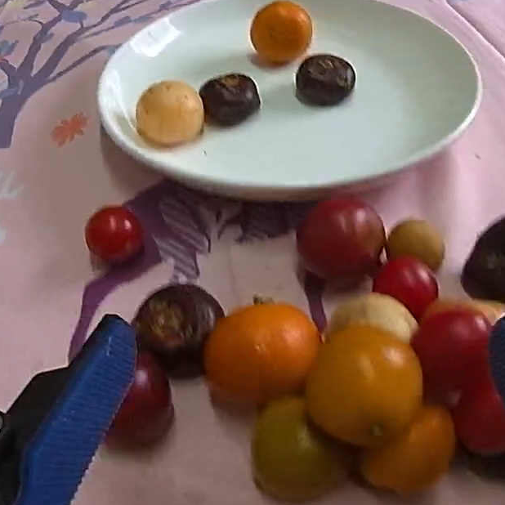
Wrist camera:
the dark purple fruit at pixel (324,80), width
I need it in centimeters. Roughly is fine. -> About 4 centimeters
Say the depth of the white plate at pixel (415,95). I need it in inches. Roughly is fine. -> About 14 inches
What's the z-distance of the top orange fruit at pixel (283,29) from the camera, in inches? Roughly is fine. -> About 14 inches
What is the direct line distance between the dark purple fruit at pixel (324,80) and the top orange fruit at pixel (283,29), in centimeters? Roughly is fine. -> About 6 centimeters
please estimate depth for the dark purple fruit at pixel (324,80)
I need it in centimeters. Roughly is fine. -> About 33 centimeters
